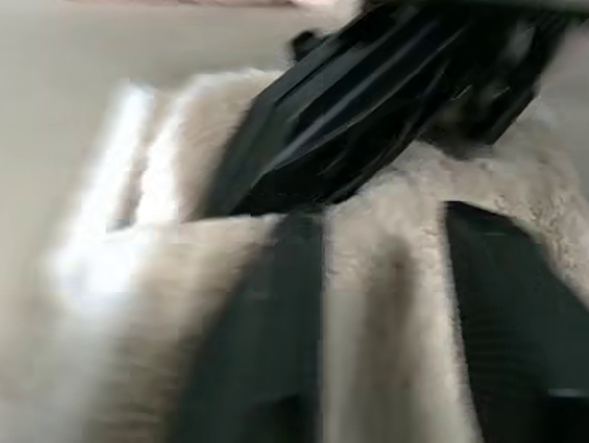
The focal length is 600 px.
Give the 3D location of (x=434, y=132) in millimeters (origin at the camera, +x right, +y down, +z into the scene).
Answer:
(37, -24, 155)

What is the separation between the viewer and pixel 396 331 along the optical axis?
0.347 ft

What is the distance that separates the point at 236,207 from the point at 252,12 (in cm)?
21.3

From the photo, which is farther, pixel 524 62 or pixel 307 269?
pixel 524 62

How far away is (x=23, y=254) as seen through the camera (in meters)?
0.165

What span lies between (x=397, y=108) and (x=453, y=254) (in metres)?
0.054

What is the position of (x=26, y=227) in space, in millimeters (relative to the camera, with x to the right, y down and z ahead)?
(-76, 1, 173)

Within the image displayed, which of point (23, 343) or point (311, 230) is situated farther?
point (23, 343)

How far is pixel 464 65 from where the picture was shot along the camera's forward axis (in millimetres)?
141

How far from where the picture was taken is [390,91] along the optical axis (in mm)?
130

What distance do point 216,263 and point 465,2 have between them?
3.45 inches

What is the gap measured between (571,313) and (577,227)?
97mm

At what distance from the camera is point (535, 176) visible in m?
0.162

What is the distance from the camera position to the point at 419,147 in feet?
0.499

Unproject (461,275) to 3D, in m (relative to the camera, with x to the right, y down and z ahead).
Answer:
(0.024, 0.008, 0.084)

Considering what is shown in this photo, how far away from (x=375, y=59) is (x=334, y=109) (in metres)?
0.018

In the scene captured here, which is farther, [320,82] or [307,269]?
[320,82]

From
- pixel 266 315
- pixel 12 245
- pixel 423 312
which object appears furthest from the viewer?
pixel 12 245

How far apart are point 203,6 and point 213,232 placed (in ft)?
0.791

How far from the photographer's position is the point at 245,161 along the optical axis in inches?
5.13

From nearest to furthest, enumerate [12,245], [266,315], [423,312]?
[266,315], [423,312], [12,245]

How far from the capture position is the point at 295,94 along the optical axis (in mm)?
135

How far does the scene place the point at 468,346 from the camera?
0.082 meters
